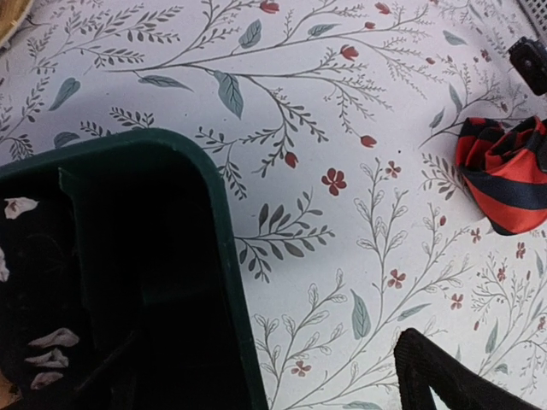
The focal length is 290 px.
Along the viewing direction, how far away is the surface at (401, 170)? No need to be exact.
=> 19cm
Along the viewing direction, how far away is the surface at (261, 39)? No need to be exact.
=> 19cm
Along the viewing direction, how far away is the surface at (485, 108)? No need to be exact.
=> 21cm
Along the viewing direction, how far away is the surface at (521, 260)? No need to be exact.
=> 20cm
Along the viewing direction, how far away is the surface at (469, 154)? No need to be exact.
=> 18cm
